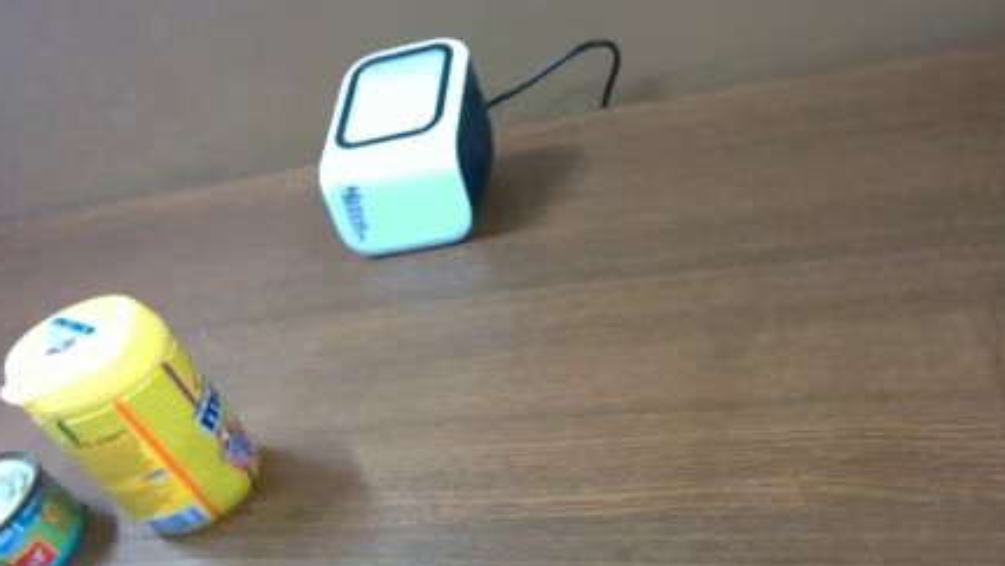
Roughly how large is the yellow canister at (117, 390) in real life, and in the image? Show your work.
Actual size ~ 10.1 cm
Endpoints: (44, 323), (238, 502)
Size in pixels = sqrt((238 - 44)**2 + (502 - 323)**2) = 264 px
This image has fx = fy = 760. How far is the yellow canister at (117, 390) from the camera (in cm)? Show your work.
Depth = focal length * actual size / size in pixels = 760 * 10.1 / 264 = 29.1 cm
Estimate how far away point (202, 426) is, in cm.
30.5
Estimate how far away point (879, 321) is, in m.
0.32
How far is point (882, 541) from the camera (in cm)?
24.3
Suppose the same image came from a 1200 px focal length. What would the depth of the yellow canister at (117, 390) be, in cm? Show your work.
Depth = focal length * actual size / size in pixels = 1200 * 10.1 / 264 = 45.9 cm
